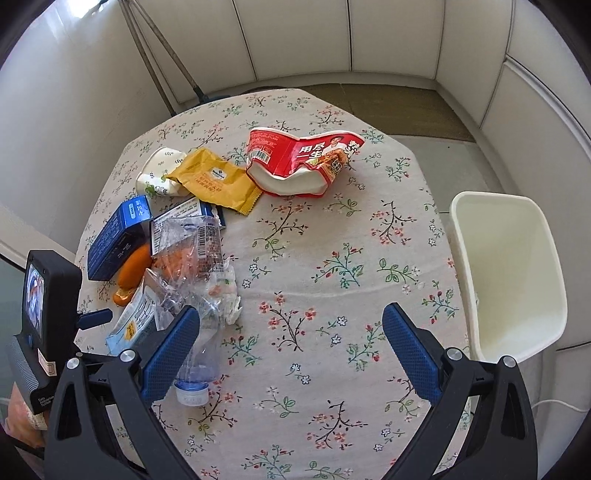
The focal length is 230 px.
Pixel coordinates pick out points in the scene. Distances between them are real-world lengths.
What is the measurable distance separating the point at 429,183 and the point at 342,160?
1.613 feet

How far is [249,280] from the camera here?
23.2cm

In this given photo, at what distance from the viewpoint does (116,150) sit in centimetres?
53.9

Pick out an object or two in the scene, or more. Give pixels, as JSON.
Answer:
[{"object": "bin", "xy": [513, 273]}]

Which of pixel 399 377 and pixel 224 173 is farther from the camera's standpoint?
pixel 224 173

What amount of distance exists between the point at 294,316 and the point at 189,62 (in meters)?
1.033

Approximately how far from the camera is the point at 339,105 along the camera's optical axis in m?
0.753

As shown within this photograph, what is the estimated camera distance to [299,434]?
0.521 feet

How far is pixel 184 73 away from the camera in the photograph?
1.821ft

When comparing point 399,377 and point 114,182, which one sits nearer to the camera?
point 399,377

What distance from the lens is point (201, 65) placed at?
0.679m

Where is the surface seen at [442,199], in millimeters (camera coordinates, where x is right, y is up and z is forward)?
(424, 126, 526)

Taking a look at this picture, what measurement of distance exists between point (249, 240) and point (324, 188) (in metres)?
0.100

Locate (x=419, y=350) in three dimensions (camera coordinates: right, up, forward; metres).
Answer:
(0.050, -0.041, 0.071)

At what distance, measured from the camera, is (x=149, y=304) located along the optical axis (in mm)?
209

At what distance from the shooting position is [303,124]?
328 millimetres

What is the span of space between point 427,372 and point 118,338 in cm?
29.8

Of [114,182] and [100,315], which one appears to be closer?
[100,315]
